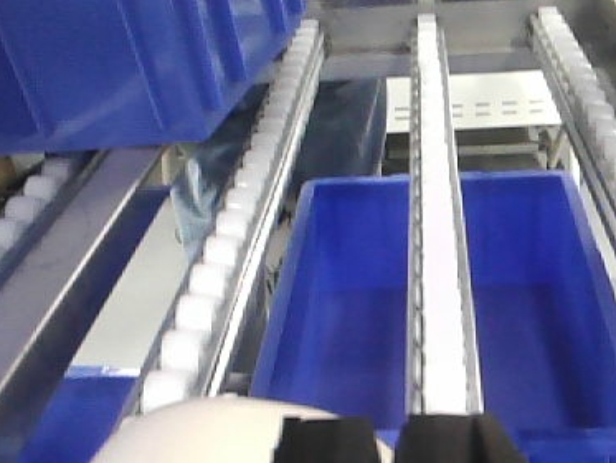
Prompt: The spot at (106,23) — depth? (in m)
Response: Approximately 0.607 metres.

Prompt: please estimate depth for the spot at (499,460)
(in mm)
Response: 97 millimetres or so.

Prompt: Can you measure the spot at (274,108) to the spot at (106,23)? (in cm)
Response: That's roughly 21.6 centimetres.

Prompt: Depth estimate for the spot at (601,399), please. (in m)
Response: 0.786 metres from the camera.

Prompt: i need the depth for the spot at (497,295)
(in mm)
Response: Roughly 1070 millimetres from the viewpoint.

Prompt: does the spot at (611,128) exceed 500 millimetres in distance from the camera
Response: yes

